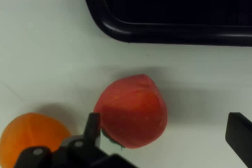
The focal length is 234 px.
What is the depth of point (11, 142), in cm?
17.3
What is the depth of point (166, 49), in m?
0.20
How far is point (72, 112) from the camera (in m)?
0.21
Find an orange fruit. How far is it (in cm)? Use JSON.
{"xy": [34, 136], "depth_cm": 17.4}
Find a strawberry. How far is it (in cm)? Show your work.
Position in the image: (134, 110)
Endpoints: (117, 80), (146, 144)
Apparent size = √((146 - 117)² + (144 - 80)²) = 70 px
Physical size ≈ 5.1 cm
Depth = focal length × physical size / apparent size = 234 × 5.1 / 70 = 17.0 cm
